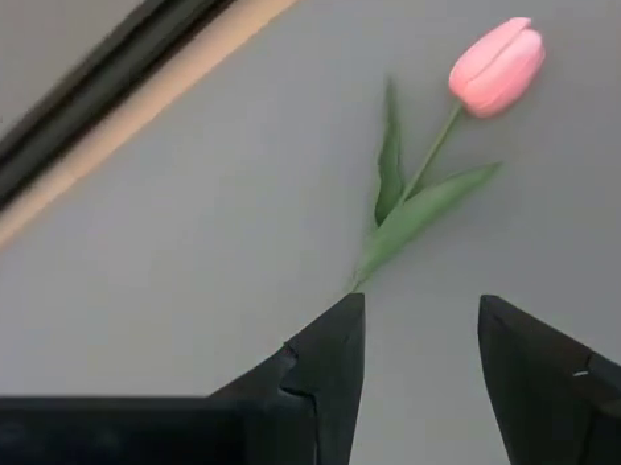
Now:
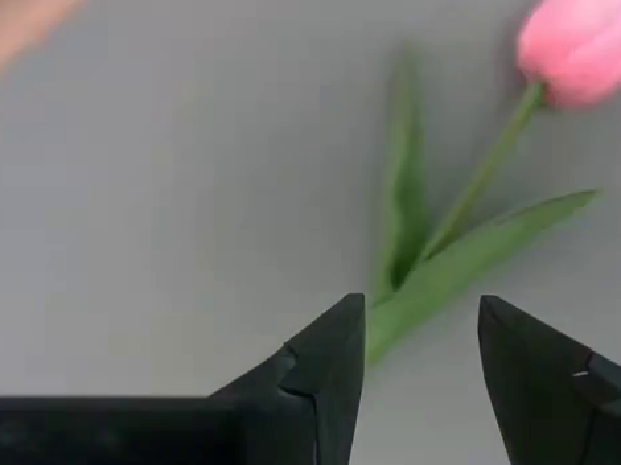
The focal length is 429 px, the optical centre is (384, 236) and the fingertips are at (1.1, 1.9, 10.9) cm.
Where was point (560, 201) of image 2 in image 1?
[479, 169]
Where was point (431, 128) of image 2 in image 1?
[403, 127]
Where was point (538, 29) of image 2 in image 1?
[457, 66]
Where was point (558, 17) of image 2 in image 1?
[466, 59]
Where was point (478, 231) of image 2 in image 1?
[427, 190]
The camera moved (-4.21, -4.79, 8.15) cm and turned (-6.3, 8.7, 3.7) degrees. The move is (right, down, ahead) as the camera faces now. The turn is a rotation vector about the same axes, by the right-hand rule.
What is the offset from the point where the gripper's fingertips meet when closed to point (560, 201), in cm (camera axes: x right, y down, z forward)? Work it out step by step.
Same point in image 1: (479, 169)
Lens distortion: small
Without the rotation = (479, 169) rotated by (6.3, -8.7, -3.7) degrees = (408, 118)
Parallax in x = 408 - 560 = -152 px
Pixels from centre = 408 - 384 = 24 px
Depth = (focal length * move right - pixels from centre * move ahead) / parallax = (429 * (-4.21) - 24 * 8.15) / (-152) = (-1806.09 - 195.6) / (-152) = -2001.69 / (-152) = 13.2 cm
Right of the camera = (x - centre x) * depth / focal length = (560 - 384) * 13.2 / 429 = 5.4 cm
Down from the camera = (y - centre y) * depth / focal length = (201 - 236) * 13.2 / 429 = -1.1 cm
Offset = (right, down, depth) - fingertips = (5.4, -1.1, 13.2) - (1.1, 1.9, 10.9) = (4.3, -3.0, 2.3) cm
Between the fingers? no
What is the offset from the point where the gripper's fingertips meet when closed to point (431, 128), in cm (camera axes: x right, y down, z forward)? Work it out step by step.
Same point in image 1: (403, 127)
Lens distortion: small
Without the rotation = (403, 127) rotated by (6.3, -8.7, -3.7) degrees = (328, 75)
Parallax in x = 328 - 431 = -103 px
Pixels from centre = 328 - 384 = -56 px
Depth = (focal length * move right - pixels from centre * move ahead) / parallax = (429 * (-4.21) - (-56) * 8.15) / (-103) = (-1806.09 - (-456.4)) / (-103) = -1349.69 / (-103) = 13.1 cm
Right of the camera = (x - centre x) * depth / focal length = (431 - 384) * 13.1 / 429 = 1.4 cm
Down from the camera = (y - centre y) * depth / focal length = (128 - 236) * 13.1 / 429 = -3.3 cm
Offset = (right, down, depth) - fingertips = (1.4, -3.3, 13.1) - (1.1, 1.9, 10.9) = (0.3, -5.2, 2.2) cm
Between the fingers? no
